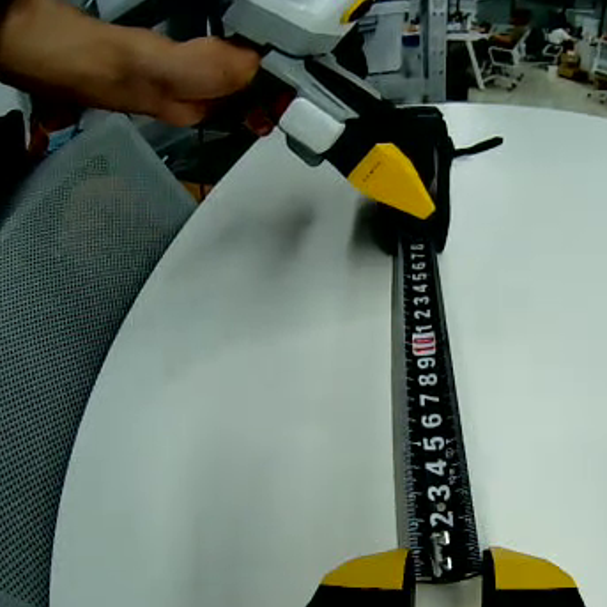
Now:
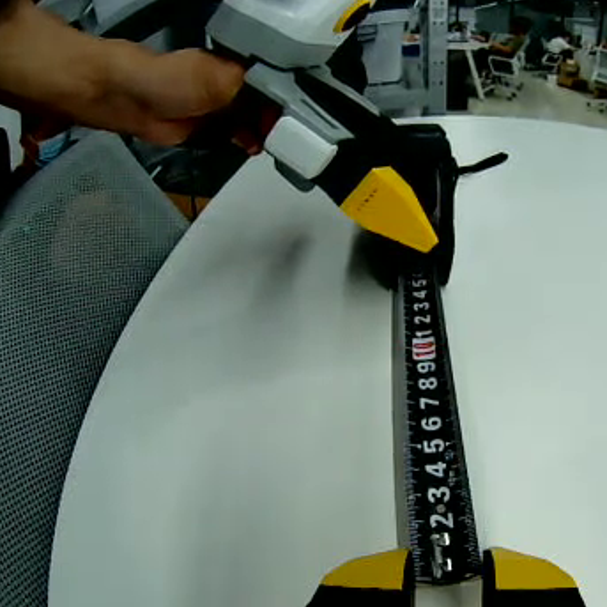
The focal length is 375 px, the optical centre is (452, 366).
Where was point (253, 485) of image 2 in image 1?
[259, 434]
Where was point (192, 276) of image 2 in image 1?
[200, 250]
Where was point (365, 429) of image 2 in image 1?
[367, 380]
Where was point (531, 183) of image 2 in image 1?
[529, 166]
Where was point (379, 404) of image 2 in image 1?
[381, 358]
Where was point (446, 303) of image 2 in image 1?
[443, 272]
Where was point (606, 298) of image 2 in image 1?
[596, 268]
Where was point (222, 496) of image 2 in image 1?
[228, 446]
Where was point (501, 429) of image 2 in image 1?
[496, 381]
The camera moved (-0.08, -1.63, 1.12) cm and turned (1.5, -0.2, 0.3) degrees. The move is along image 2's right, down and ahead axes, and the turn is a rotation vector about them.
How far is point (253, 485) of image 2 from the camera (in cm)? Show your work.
In image 1: (259, 434)
Lens distortion: too large to triangulate
Depth ≈ 14.0 cm
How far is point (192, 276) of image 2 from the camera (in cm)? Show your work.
In image 1: (200, 250)
Lens distortion: too large to triangulate
Depth ≈ 23.0 cm
